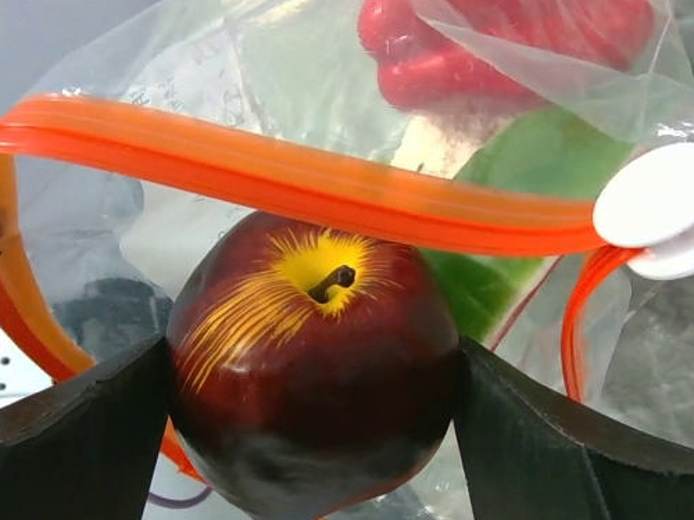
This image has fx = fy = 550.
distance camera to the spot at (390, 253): 12.2 cm
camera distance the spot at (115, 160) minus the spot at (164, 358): -5.1 cm
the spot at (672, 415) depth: 24.9 cm
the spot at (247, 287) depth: 11.5 cm
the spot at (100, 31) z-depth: 55.2 cm
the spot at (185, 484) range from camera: 57.9 cm
